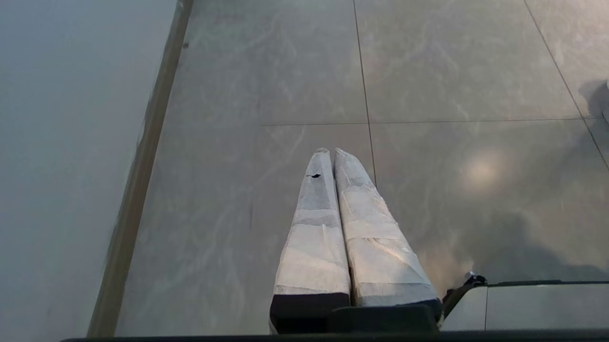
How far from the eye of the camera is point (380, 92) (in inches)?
37.18

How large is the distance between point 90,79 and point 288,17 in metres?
0.716

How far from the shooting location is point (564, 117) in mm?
886

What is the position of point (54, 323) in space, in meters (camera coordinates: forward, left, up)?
(0.533, 0.431, -0.255)

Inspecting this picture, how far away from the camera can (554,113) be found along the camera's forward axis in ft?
2.930

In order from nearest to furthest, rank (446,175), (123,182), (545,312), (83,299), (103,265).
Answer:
(545,312), (83,299), (103,265), (123,182), (446,175)

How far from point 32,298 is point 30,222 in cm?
12.2

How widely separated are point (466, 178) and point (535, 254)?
9.08 inches

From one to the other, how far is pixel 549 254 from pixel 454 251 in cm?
22.1

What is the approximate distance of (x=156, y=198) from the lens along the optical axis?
2.649 ft

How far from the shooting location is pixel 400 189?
802mm

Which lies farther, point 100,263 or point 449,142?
point 449,142

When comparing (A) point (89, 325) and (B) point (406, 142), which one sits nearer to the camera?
(A) point (89, 325)

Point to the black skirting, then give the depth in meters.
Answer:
[142, 166], 0.805 meters

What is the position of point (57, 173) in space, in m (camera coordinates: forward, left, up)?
(0.544, 0.437, 0.005)

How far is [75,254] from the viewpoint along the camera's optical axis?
1.914 ft

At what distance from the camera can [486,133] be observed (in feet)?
2.849

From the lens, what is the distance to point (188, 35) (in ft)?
3.546
